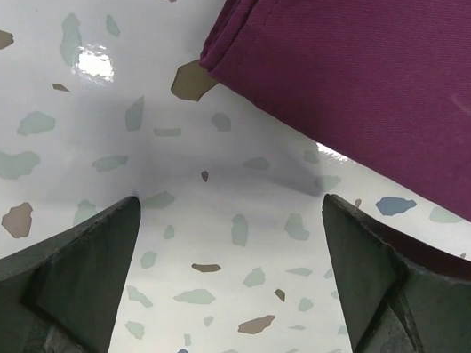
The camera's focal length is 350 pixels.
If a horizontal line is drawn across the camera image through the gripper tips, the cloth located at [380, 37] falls above it.
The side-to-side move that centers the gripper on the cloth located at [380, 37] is 5.6 centimetres right.
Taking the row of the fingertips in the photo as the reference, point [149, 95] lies above it.
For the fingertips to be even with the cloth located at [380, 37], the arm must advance 3.2 centimetres.
